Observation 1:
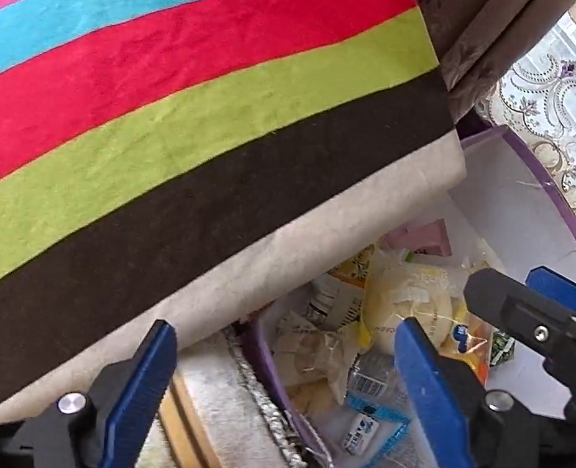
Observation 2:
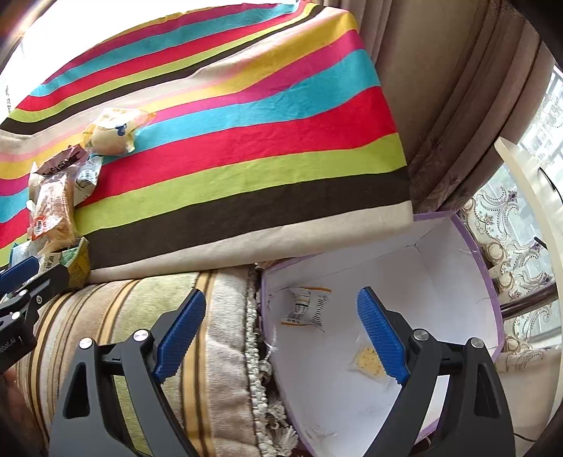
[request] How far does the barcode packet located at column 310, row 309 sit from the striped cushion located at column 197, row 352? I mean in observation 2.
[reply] 7.0 inches.
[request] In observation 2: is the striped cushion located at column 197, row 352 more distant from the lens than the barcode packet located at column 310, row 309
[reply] No.
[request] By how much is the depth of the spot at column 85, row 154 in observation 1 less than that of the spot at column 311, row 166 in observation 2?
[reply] 2.9 inches.
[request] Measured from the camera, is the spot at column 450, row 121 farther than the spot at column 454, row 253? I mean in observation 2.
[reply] Yes.
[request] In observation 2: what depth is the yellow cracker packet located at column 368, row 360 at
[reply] 9.8 inches.
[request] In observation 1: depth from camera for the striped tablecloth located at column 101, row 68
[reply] 6.7 inches.
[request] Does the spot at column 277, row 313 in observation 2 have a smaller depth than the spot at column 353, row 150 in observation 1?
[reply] No.
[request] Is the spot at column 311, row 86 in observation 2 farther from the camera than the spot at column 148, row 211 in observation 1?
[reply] Yes.
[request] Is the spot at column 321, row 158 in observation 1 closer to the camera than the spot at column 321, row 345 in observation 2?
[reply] Yes.
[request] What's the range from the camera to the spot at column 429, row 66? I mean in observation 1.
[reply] 9.0 inches.
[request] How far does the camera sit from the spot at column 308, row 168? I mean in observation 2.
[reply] 8.9 inches.
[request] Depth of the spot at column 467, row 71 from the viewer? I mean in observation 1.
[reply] 26.7 inches.
